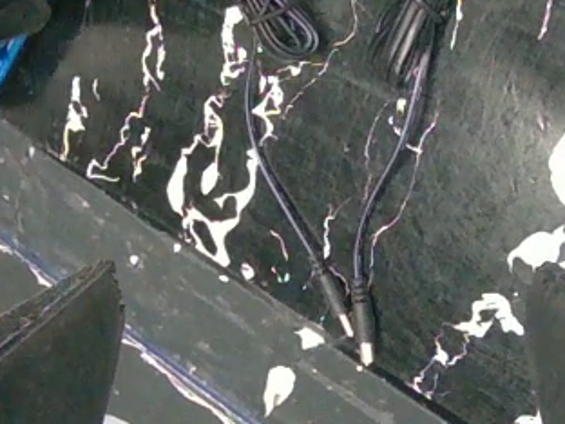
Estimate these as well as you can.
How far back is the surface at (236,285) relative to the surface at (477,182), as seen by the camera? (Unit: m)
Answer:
0.081
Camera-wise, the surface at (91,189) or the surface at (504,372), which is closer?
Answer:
surface at (504,372)
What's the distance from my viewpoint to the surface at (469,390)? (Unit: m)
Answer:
0.295
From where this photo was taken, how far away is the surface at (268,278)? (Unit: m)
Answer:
0.333
